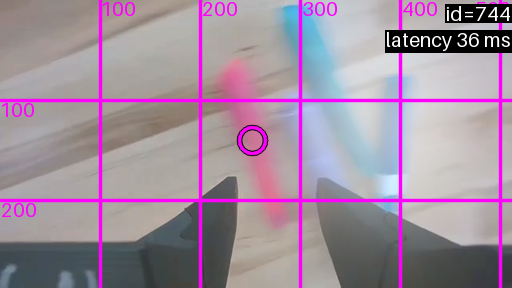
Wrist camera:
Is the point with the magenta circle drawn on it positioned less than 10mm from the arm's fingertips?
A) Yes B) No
B)
